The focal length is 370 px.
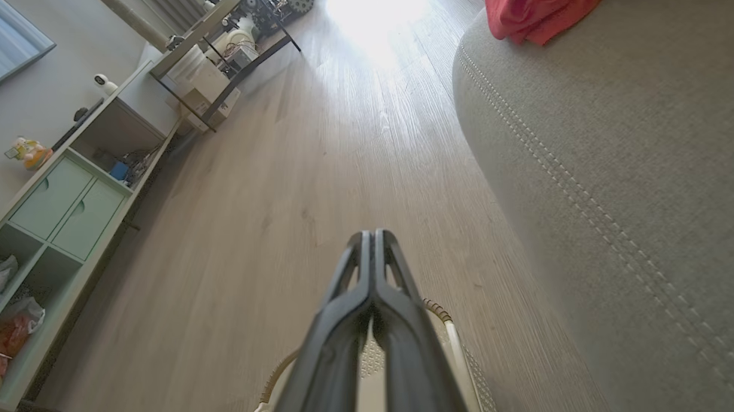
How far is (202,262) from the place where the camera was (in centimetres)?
131.5

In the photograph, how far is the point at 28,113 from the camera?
6.381 ft

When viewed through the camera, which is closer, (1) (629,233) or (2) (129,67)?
(1) (629,233)

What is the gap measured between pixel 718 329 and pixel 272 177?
134.6 cm

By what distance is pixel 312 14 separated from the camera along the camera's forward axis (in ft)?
9.295

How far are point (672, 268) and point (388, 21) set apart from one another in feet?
5.665

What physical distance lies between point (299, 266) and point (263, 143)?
35.22 inches

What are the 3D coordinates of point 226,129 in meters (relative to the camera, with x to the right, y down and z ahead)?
(-0.838, -0.456, 2.226)

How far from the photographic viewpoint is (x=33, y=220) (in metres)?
1.442

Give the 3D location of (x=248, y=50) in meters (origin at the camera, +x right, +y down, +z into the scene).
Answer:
(-0.919, -1.198, 2.830)

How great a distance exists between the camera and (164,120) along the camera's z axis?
227.4 cm

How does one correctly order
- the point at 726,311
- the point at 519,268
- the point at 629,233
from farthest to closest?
the point at 519,268 → the point at 629,233 → the point at 726,311

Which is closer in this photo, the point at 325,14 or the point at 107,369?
the point at 107,369

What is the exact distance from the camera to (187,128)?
2766 mm

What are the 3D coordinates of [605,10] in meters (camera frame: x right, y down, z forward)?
(0.170, -0.139, 0.255)

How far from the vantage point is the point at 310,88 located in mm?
1754

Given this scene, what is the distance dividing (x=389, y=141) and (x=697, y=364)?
916 millimetres

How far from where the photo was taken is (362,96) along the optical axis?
1339mm

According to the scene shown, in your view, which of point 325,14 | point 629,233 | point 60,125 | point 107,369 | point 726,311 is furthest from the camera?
point 325,14

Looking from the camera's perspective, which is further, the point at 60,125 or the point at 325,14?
the point at 325,14

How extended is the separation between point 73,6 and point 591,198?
348.9cm

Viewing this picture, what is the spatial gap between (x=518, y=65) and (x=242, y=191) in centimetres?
133.0

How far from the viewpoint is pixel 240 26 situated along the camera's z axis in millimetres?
3246
